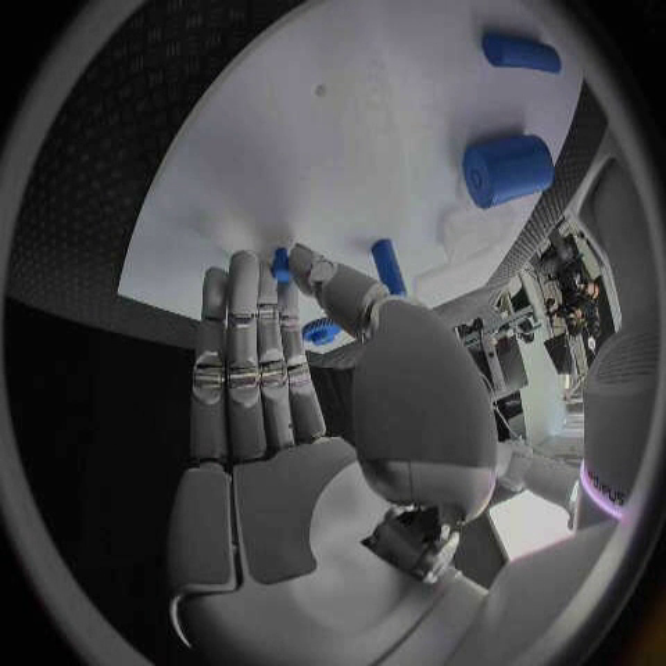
[INFO] the surface at [271, 260] depth: 12.0 centimetres.
